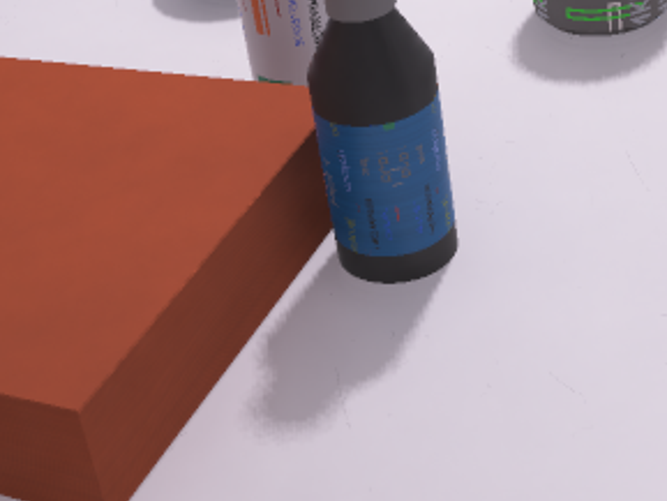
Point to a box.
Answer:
(24, 280)

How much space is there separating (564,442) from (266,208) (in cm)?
16.7

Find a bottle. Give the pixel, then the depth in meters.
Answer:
(379, 132), 0.682 meters

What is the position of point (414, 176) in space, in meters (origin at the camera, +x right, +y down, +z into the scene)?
(0.035, -0.032, 0.698)

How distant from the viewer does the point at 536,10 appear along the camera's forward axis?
35.55 inches

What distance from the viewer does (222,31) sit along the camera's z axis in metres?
0.96

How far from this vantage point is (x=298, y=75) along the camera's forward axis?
0.83 metres

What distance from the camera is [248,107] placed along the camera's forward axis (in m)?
0.76

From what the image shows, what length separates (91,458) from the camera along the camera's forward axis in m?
0.60

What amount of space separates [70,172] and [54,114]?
0.06 metres

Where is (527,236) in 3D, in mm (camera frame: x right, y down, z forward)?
(88, -7, 742)

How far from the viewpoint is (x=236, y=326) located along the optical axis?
69.4 centimetres

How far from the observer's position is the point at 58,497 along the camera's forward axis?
0.63 m

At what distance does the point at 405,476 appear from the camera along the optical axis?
0.62 m
